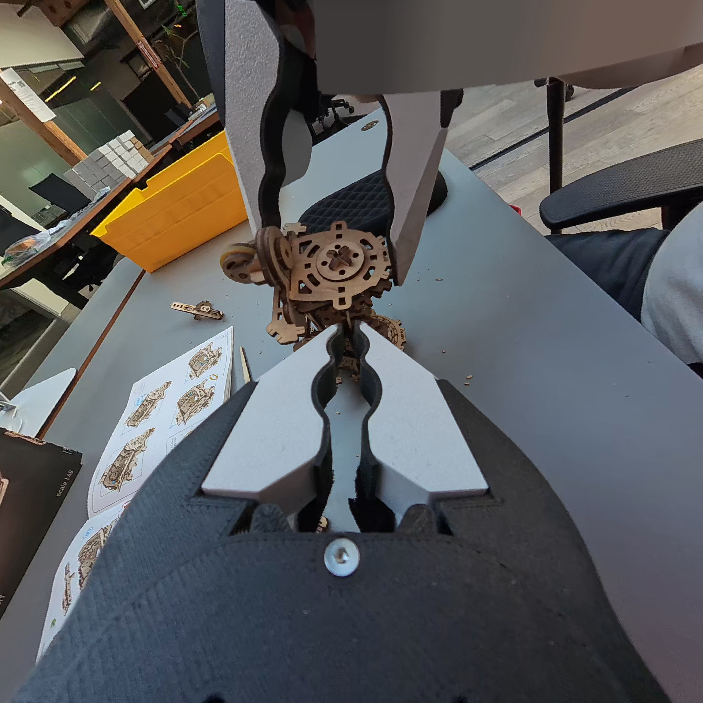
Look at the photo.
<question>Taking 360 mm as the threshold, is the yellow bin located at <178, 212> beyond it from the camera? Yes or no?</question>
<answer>Yes</answer>
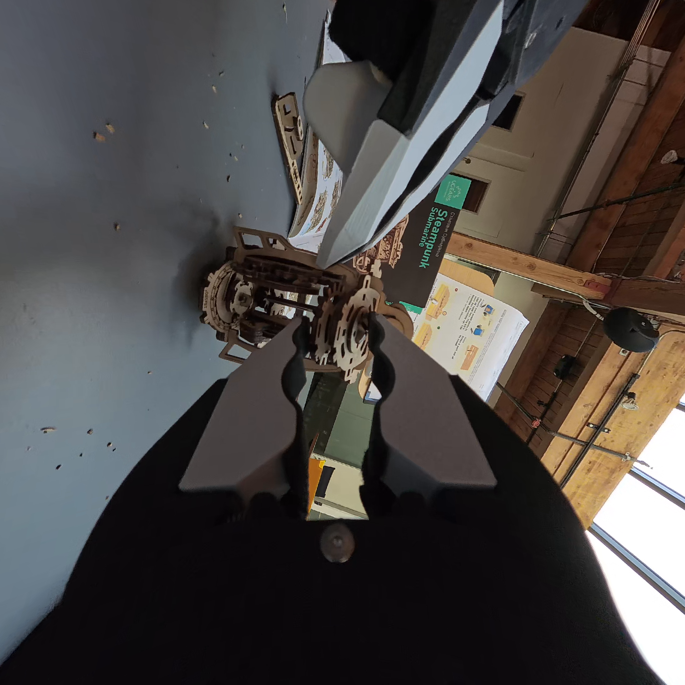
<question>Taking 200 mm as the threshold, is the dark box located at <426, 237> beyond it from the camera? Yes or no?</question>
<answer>Yes</answer>
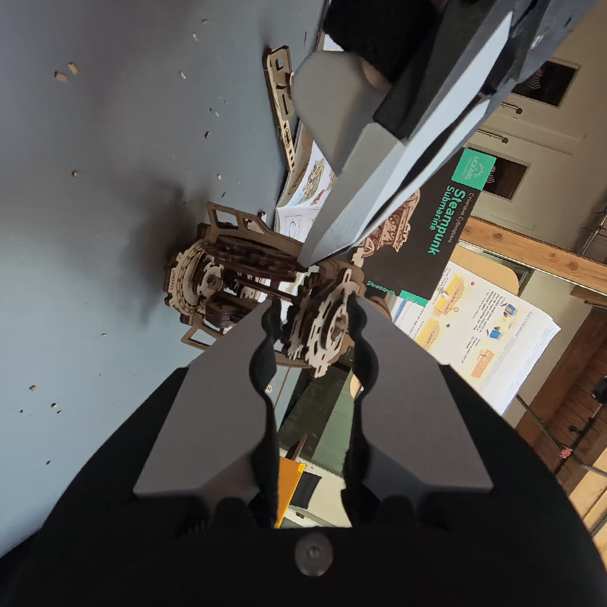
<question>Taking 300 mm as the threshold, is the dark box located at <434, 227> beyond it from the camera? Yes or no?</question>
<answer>Yes</answer>
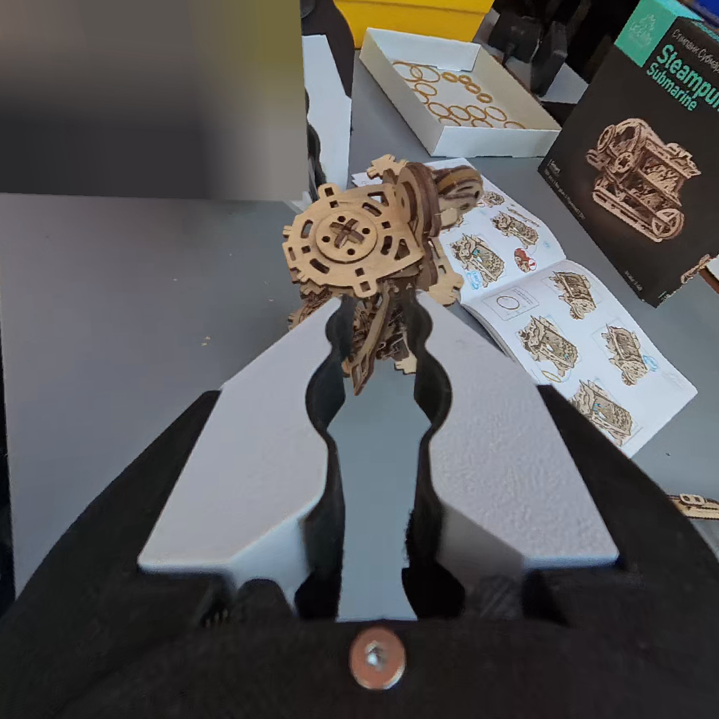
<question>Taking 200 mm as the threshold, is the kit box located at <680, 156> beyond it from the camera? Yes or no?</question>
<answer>Yes</answer>
